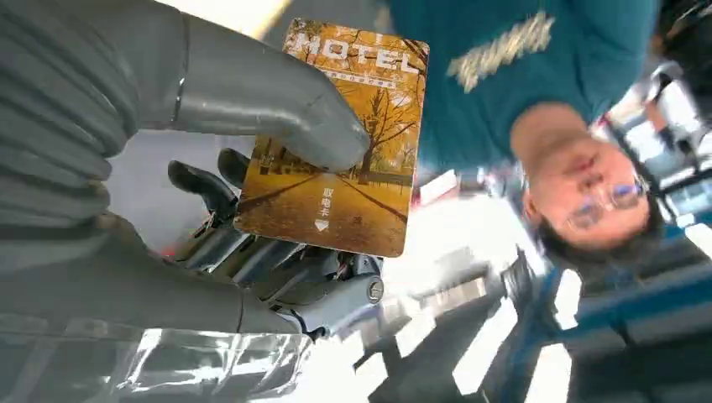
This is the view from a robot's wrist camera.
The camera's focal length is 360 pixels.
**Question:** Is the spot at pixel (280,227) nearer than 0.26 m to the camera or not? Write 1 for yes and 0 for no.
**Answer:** 1

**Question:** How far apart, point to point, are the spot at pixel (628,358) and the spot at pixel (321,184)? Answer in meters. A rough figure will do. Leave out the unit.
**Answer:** 3.7

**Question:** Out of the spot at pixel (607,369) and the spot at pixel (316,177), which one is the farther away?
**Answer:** spot at pixel (607,369)

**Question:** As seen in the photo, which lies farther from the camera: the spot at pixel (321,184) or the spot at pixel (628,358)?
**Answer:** spot at pixel (628,358)

